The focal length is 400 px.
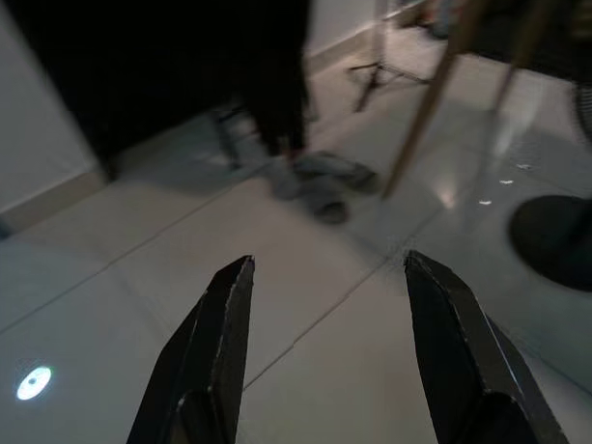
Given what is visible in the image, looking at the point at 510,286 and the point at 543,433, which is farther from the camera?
the point at 510,286

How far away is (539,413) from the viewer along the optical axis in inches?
2.49

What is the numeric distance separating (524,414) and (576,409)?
953 mm

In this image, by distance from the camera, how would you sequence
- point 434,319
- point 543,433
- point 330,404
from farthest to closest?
point 330,404 → point 434,319 → point 543,433

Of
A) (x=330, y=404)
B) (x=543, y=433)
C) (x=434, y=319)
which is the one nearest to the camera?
(x=543, y=433)

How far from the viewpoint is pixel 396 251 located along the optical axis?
3.464 ft

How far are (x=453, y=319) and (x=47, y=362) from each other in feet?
3.57

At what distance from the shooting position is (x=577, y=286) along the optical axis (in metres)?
0.92

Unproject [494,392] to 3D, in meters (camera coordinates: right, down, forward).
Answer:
(0.033, 0.028, 0.066)

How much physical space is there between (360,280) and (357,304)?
0.228ft

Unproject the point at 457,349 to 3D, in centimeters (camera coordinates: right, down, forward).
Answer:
(3.1, 2.4, 7.6)

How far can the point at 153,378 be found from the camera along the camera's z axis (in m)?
0.08

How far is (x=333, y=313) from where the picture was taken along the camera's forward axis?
0.95 metres

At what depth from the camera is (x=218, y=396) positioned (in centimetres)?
7.3

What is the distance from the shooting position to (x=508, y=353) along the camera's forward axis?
0.233ft

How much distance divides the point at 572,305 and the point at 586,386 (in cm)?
17.3

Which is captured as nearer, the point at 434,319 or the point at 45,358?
the point at 434,319

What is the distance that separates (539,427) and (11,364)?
116.0cm

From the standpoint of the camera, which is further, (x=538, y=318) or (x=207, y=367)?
(x=538, y=318)

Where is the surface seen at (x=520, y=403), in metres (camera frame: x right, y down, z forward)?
(0.036, 0.029, 0.064)

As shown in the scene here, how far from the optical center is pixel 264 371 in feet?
2.90

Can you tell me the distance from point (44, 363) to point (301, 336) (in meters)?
0.60

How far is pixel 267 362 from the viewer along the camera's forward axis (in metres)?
0.89
